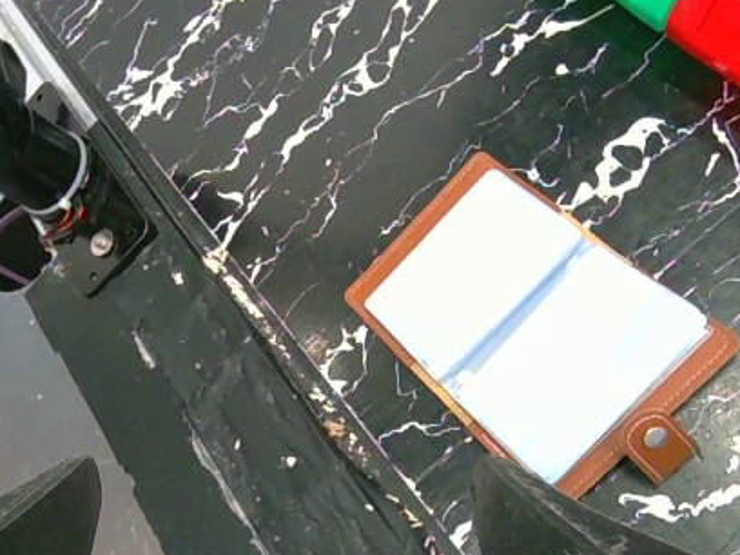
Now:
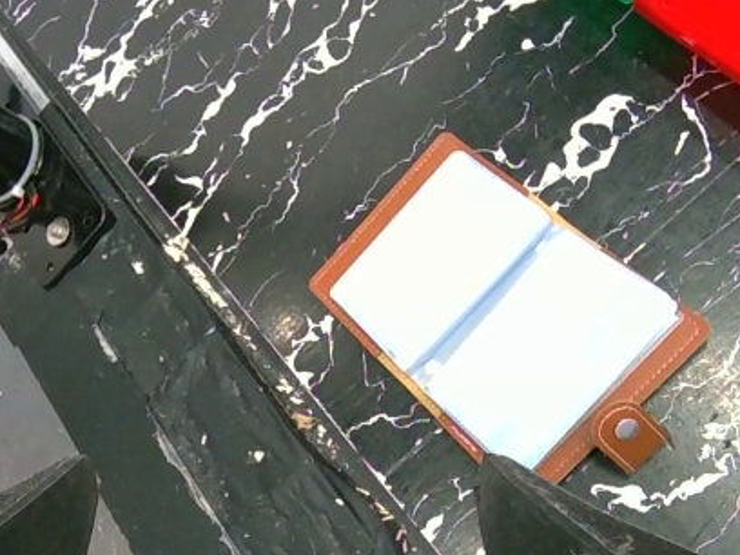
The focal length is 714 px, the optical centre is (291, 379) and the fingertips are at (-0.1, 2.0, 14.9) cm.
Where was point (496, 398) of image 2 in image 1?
[526, 407]
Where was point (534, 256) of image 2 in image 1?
[565, 271]
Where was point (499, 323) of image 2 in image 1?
[530, 335]
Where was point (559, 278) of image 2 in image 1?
[590, 291]
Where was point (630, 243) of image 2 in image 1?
[660, 260]
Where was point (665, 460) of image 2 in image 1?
[693, 470]
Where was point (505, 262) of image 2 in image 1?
[537, 276]
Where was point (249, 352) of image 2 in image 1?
[283, 361]
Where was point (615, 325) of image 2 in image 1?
[644, 335]
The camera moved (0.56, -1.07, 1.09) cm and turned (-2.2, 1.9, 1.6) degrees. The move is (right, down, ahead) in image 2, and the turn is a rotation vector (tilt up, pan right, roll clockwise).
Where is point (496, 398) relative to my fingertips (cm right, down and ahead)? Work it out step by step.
In image 1: (526, 407)
Lens distortion: small
Without the rotation = (526, 407) rotated by (2.2, -1.9, -1.6) degrees = (500, 373)
Disparity in y = 373 - 398 = -25 px
Pixels from centre = 373 - 379 = -6 px
Depth = (focal length · move down - pixels from centre · move ahead) / disparity = (714 · (-1.07) - (-6) · 1.09) / (-25) = (-763.98 - (-6.54)) / (-25) = -757.44 / (-25) = 30.3 cm
Right of the camera = (x - centre x) · depth / focal length = (496 - 291) · 30.3 / 714 = 8.7 cm
Down from the camera = (y - centre y) · depth / focal length = (398 - 379) · 30.3 / 714 = 0.8 cm
Offset = (right, down, depth) - fingertips = (8.7, 0.8, 30.3) - (-0.1, 2.0, 14.9) = (8.8, -1.2, 15.4) cm
If I closed now, would that point be between the fingertips? no
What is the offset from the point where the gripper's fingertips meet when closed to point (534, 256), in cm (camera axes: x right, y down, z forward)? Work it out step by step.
In image 1: (565, 271)
Lens distortion: small
Without the rotation = (565, 271) rotated by (2.2, -1.9, -1.6) degrees = (536, 237)
Disparity in y = 237 - 256 = -19 px
Pixels from centre = 237 - 379 = -142 px
Depth = (focal length · move down - pixels from centre · move ahead) / disparity = (714 · (-1.07) - (-142) · 1.09) / (-19) = (-763.98 - (-154.78)) / (-19) = -609.2 / (-19) = 32.1 cm
Right of the camera = (x - centre x) · depth / focal length = (534 - 291) · 32.1 / 714 = 10.9 cm
Down from the camera = (y - centre y) · depth / focal length = (256 - 379) · 32.1 / 714 = -5.5 cm
Offset = (right, down, depth) - fingertips = (10.9, -5.5, 32.1) - (-0.1, 2.0, 14.9) = (11.0, -7.5, 17.2) cm
If I closed now, would that point be between the fingertips? no
